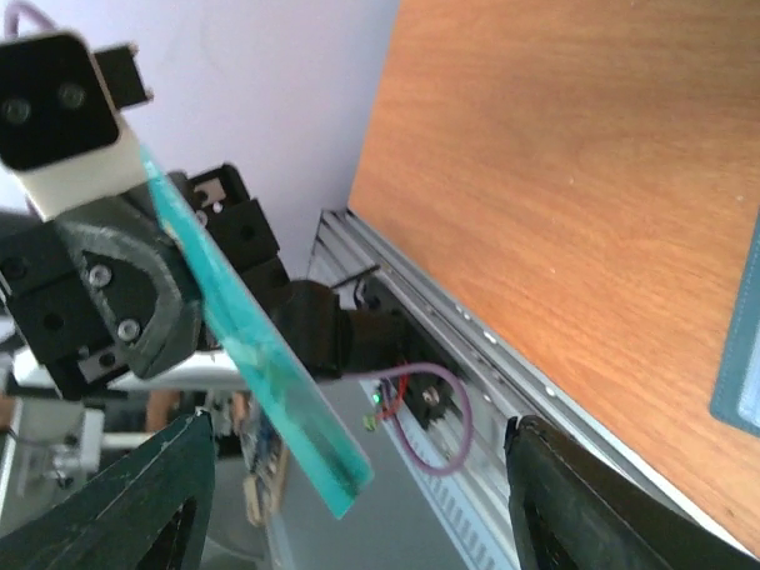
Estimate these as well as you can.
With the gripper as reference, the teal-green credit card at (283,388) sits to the left.
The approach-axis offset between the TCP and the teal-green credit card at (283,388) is 0.012 meters.
